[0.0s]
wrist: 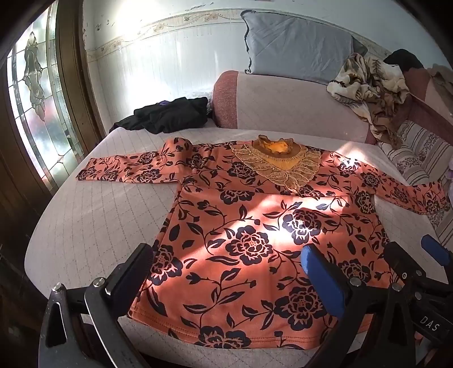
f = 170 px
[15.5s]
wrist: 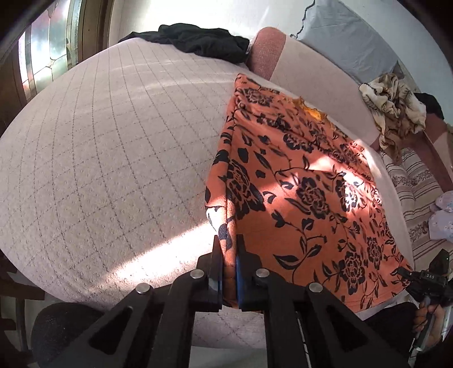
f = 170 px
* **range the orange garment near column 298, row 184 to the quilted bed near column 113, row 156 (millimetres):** 248
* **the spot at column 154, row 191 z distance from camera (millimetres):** 167
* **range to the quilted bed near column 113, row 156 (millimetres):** 169
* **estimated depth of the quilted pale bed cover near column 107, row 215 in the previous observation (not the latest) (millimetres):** 324
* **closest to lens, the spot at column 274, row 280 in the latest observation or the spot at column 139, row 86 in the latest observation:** spot at column 274, row 280 in the latest observation
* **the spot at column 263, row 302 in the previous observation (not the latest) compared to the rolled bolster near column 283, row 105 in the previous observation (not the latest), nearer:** spot at column 263, row 302 in the previous observation (not the latest)
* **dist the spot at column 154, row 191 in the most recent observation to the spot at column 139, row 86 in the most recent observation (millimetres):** 245
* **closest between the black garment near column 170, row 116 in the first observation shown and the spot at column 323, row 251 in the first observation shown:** spot at column 323, row 251 in the first observation shown
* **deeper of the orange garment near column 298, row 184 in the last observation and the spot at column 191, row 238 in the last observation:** orange garment near column 298, row 184 in the last observation
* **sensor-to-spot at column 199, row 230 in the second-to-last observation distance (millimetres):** 295
